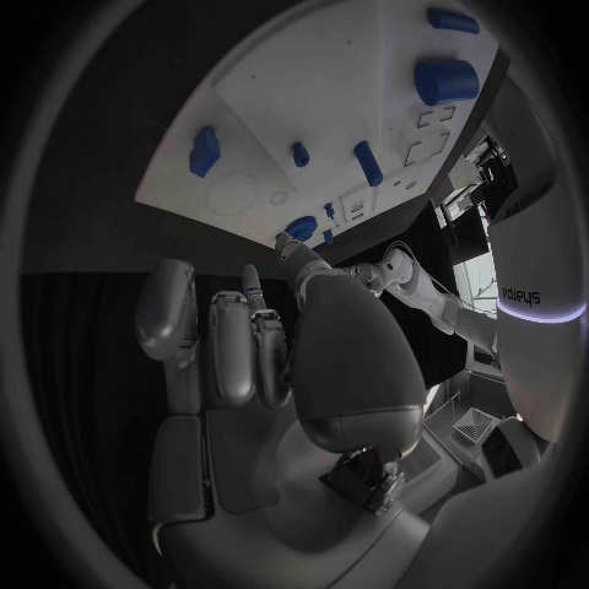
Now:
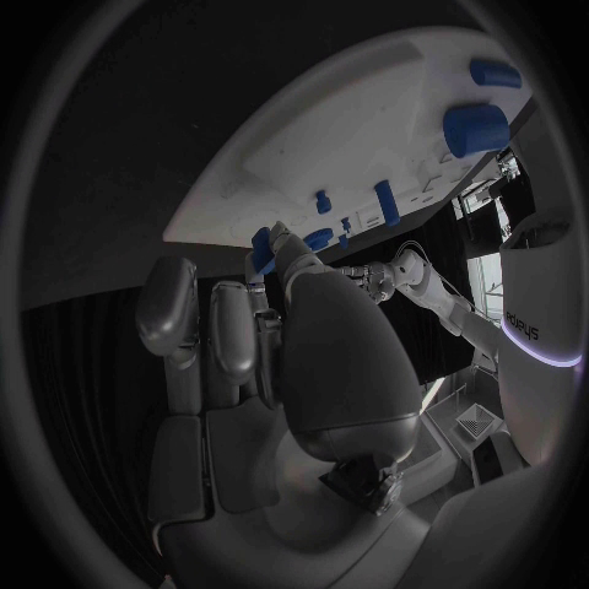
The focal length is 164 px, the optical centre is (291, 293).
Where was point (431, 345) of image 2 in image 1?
[422, 352]
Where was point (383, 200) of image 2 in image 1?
[365, 163]
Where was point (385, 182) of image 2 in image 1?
[365, 143]
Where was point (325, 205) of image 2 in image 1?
[302, 154]
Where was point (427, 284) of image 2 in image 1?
[417, 282]
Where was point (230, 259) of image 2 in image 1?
[208, 248]
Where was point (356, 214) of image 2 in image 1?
[339, 199]
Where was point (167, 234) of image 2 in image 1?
[140, 195]
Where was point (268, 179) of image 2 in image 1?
[241, 115]
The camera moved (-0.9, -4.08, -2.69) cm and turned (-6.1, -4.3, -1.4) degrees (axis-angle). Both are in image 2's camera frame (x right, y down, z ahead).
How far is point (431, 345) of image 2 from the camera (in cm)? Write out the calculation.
In image 1: (422, 352)
Lens distortion: too large to triangulate
Depth by eye ~ 109.2 cm
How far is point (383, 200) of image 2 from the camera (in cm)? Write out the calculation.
In image 1: (365, 163)
Lens distortion: too large to triangulate
Depth by eye ~ 14.1 cm
